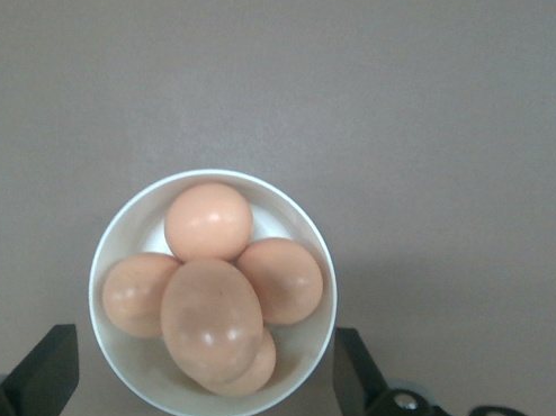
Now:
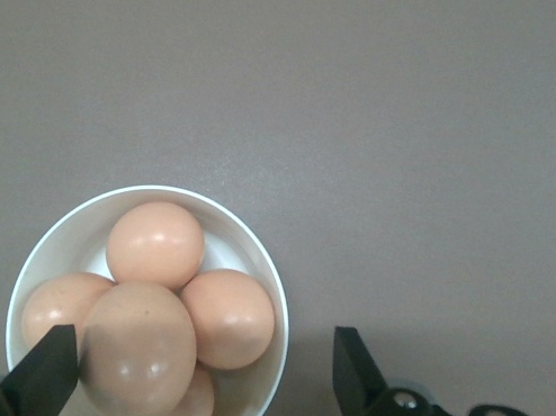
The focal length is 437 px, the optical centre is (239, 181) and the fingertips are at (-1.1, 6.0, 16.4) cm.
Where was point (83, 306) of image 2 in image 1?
[158, 283]
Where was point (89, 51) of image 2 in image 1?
[116, 37]
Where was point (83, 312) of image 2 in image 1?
[159, 288]
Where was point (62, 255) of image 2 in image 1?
[125, 239]
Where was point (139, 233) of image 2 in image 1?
[194, 215]
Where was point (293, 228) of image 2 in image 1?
[328, 190]
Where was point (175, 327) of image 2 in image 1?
[243, 298]
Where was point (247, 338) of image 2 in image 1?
[302, 298]
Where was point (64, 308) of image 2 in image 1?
[140, 287]
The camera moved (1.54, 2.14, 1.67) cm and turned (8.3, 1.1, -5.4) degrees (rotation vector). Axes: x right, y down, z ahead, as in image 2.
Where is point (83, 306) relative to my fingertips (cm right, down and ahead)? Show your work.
Same point in image 1: (158, 283)
Lens distortion: small
Corrected for the turn = (158, 283) rotated by (-8.3, -1.1, 5.4) degrees = (133, 344)
Shift in x = 133 - 83 = 50 px
Pixels from centre = 133 - 239 = -106 px
Depth = (focal length · move right - pixels from centre · move ahead) / shift = (437 · 1.54 - (-106) · 1.67) / 50 = (672.98 - (-177.02)) / 50 = 850 / 50 = 17.0 cm
Right of the camera = (x - centre x) · depth / focal length = (83 - 239) · 17.0 / 437 = -6.1 cm
Down from the camera = (y - centre y) · depth / focal length = (306 - 181) · 17.0 / 437 = 4.9 cm
Offset = (right, down, depth) - fingertips = (-6.1, 4.9, 17.0) - (-1.1, 6.0, 16.4) = (-5.0, -1.1, 0.6) cm
Between the fingers? maybe
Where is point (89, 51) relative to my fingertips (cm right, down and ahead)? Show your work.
Same point in image 1: (116, 37)
Lens distortion: small
Corrected for the turn = (116, 37) rotated by (-8.3, -1.1, 5.4) degrees = (122, 93)
Shift in y = 93 - 51 = 42 px
Pixels from centre = 93 - 181 = -88 px
Depth = (focal length · move down - pixels from centre · move ahead) / shift = (437 · 2.14 - (-88) · 1.67) / 42 = (935.18 - (-146.96)) / 42 = 1082.14 / 42 = 25.8 cm
Right of the camera = (x - centre x) · depth / focal length = (89 - 239) · 25.8 / 437 = -8.9 cm
Down from the camera = (y - centre y) · depth / focal length = (51 - 181) · 25.8 / 437 = -7.7 cm
Offset = (right, down, depth) - fingertips = (-8.9, -7.7, 25.8) - (-1.1, 6.0, 16.4) = (-7.8, -13.7, 9.4) cm
Between the fingers? no
